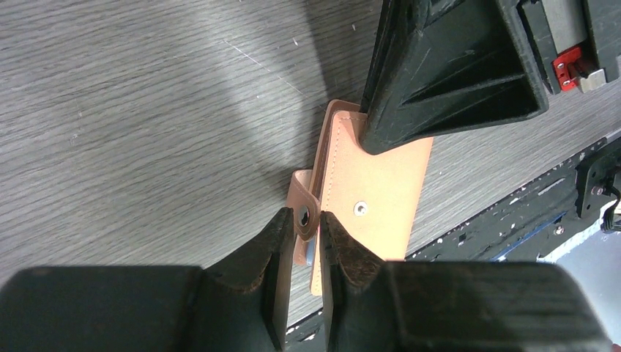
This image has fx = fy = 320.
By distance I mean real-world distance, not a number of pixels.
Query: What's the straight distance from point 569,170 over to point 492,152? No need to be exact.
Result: About 128 mm, straight-line.
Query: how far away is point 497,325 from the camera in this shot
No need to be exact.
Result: 30 mm or so.
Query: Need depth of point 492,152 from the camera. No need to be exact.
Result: It's about 251 mm away.
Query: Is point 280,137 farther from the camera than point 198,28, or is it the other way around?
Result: Farther: point 280,137
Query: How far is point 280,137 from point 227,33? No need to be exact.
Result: Looks like 57 mm.
